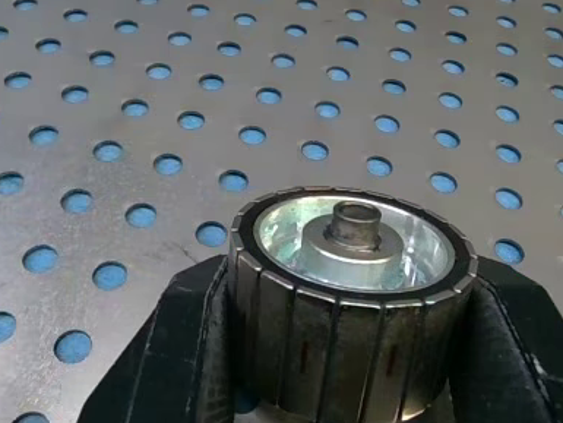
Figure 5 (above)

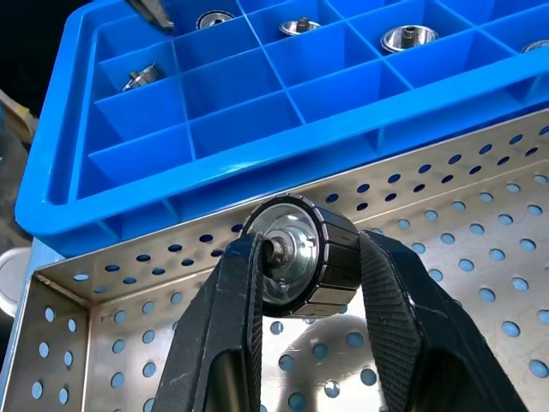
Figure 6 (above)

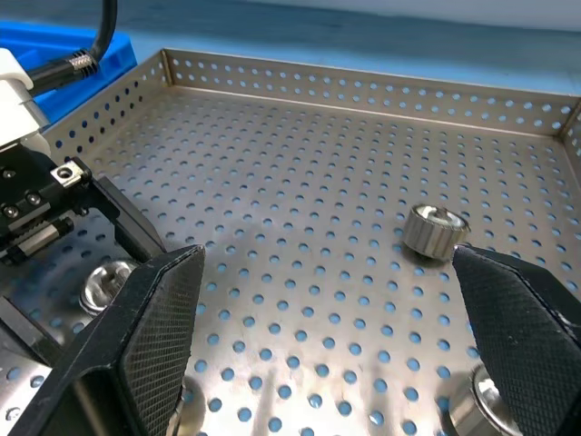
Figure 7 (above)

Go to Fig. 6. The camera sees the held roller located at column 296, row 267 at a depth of 0.095 m.
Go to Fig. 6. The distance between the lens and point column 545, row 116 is 0.144 m.
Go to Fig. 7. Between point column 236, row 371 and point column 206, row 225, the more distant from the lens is point column 206, row 225.
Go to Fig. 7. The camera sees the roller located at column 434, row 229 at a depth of 0.217 m.
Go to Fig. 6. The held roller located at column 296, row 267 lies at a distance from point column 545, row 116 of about 0.134 m.
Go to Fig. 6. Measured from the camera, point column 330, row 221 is 0.097 m away.
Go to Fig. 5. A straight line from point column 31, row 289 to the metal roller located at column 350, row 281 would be 0.069 m long.
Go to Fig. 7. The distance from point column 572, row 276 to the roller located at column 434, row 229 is 0.092 m.
